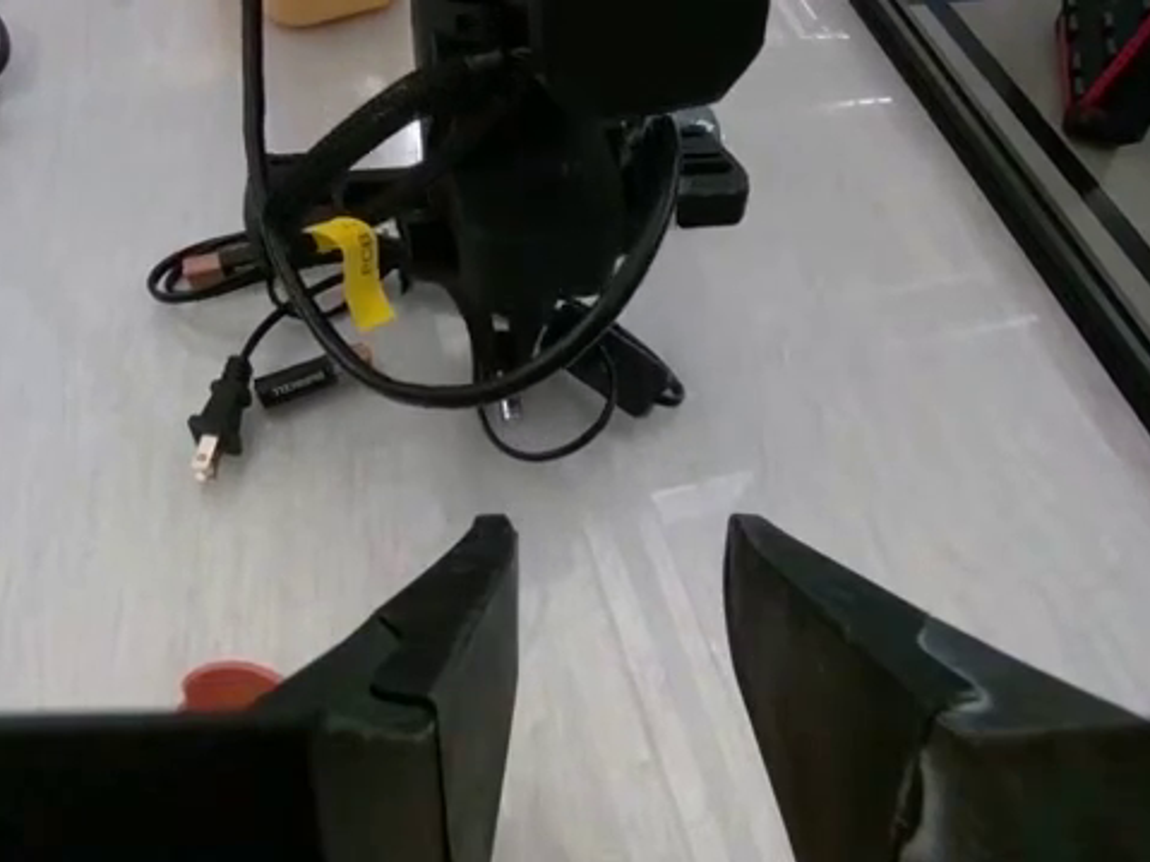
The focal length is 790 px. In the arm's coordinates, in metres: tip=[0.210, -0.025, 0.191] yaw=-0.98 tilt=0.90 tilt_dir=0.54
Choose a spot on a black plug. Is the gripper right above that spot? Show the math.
Black plug: at (217, 421)
Where the gripper would land: (551, 773)
Gap right in the picture ≈ -0.139 m
Gap up in the picture ≈ 0.127 m
Picture right, in the arm's axes = (cos(yaw), sin(yaw)) = (cos(-0.98), sin(-0.98)) = (0.557, -0.830)
Picture up, in the arm's axes = (-sin(yaw), cos(yaw)) = (0.830, 0.557)
Move = gap right × picture right + gap up × picture up = -0.139 × (0.557, -0.830) + 0.127 × (0.830, 0.557) = (0.028, 0.186) m
Target = tip + move = (0.210, -0.025) + (0.028, 0.186) = (0.238, 0.161) m
Length of the move = √(0.028² + 0.186²) = 0.188 m
Lined up (within 0.02 m)? 0.188 ≥ 0.02, so no
